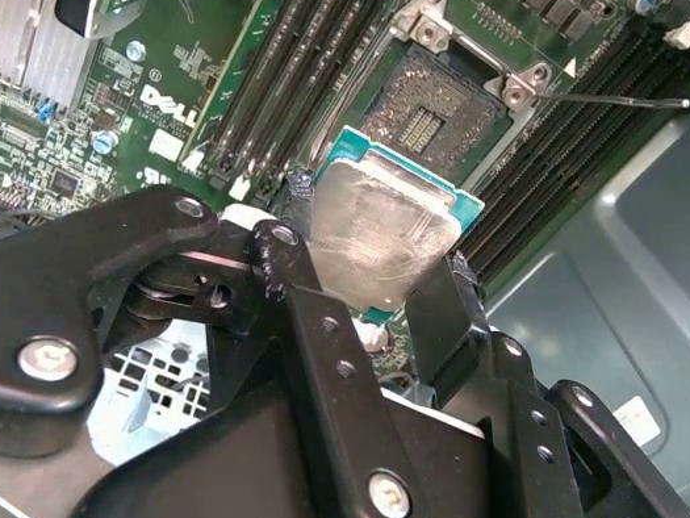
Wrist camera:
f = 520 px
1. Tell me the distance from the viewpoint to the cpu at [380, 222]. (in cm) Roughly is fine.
14
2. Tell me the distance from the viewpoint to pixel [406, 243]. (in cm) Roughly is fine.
15
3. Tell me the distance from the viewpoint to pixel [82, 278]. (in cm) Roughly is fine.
7
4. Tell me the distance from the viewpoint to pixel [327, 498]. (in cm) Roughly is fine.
6
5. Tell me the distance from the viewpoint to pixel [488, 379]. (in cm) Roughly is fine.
11
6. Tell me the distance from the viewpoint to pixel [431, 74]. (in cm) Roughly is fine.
22
